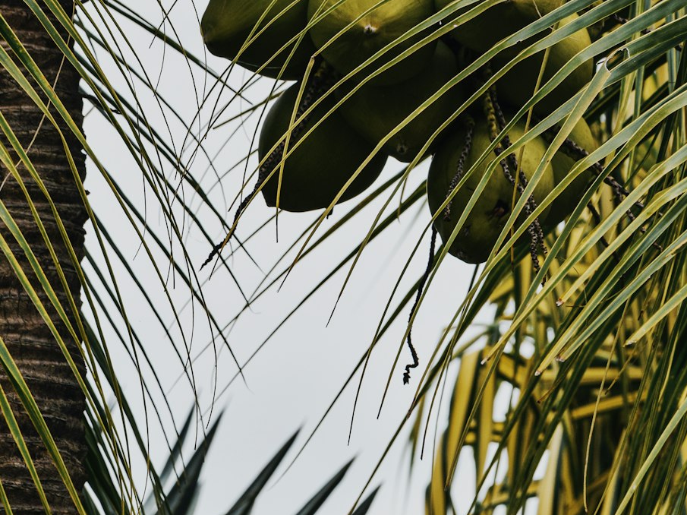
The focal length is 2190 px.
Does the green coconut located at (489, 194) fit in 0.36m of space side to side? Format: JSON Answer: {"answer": true}
